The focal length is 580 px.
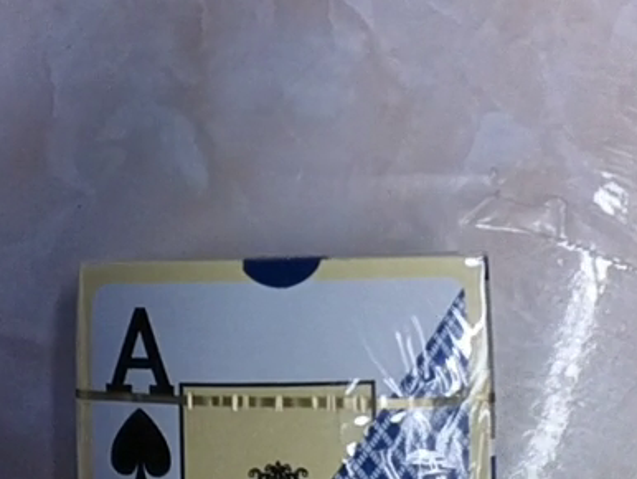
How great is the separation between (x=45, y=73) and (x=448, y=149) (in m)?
0.091

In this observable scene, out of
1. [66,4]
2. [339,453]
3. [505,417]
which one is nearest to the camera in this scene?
[339,453]

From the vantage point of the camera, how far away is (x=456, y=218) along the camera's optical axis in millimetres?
112

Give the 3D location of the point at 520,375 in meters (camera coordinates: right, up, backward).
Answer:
(0.039, -0.026, -0.105)

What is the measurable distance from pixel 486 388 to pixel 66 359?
7.8 centimetres

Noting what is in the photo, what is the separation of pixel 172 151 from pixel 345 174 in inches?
1.39

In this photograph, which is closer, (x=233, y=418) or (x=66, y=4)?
(x=233, y=418)

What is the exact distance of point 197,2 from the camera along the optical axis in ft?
0.404

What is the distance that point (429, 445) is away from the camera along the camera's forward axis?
0.081 m

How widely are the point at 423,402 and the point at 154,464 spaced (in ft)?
0.133

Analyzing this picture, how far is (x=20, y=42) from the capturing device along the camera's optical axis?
122 millimetres

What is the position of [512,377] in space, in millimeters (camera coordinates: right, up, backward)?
(37, -26, -105)

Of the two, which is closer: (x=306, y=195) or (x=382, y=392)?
(x=382, y=392)

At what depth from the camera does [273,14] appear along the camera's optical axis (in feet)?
0.400

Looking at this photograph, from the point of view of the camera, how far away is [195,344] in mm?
83

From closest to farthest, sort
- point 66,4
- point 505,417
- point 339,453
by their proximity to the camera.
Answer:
point 339,453, point 505,417, point 66,4

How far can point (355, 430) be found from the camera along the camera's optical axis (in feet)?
0.264

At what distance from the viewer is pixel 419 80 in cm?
11.8

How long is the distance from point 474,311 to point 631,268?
4.8 cm

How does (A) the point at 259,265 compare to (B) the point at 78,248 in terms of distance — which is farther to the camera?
(B) the point at 78,248

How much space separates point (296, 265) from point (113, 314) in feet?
0.095

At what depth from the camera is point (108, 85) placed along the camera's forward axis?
0.119 m

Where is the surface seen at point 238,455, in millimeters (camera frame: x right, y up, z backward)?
(-11, -31, -79)
